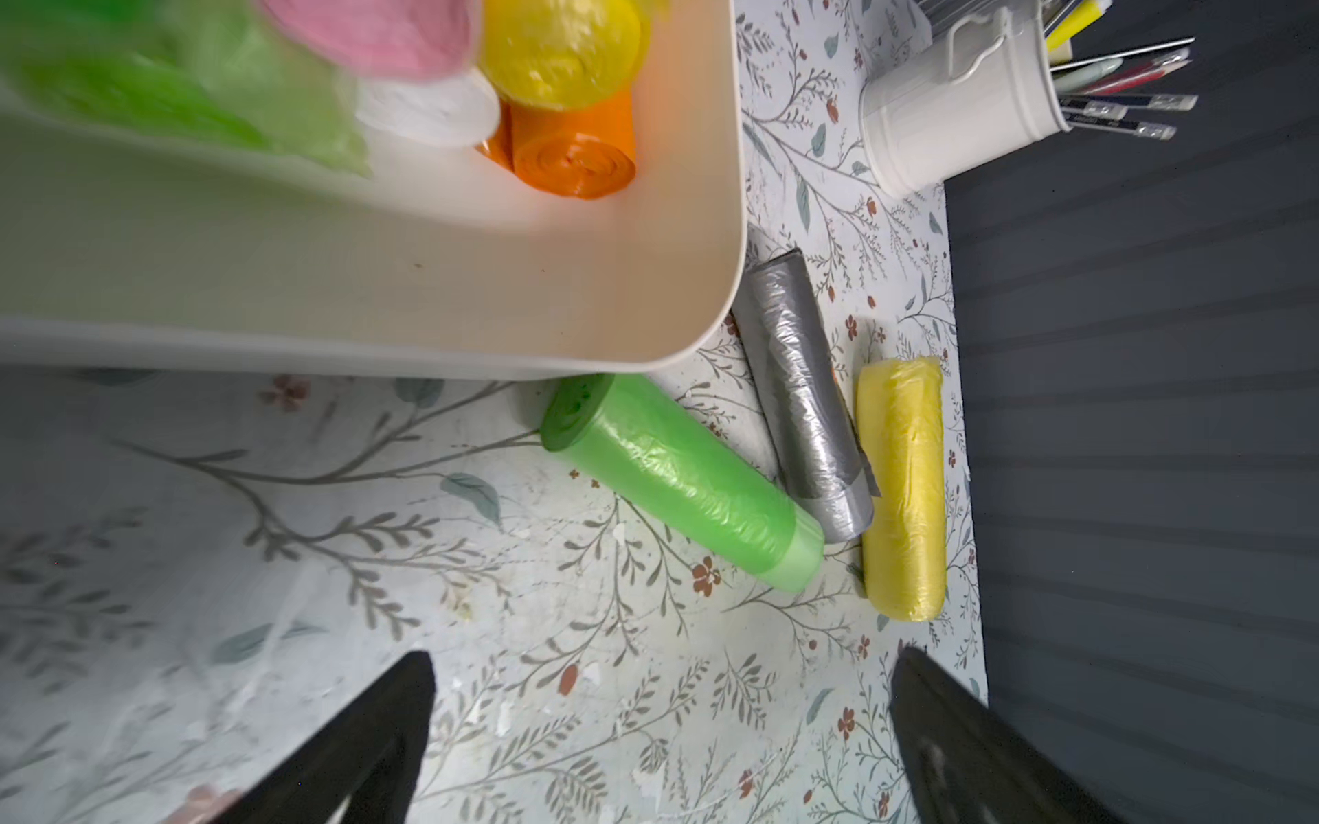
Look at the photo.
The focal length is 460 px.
Compared to 8 centimeters, is the green roll at (615, 424) wider? Return JSON.
Answer:
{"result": false}
Which is the far one, the green roll at (615, 424) or the yellow roll at (900, 404)? Return JSON.
Answer:
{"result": "yellow roll"}
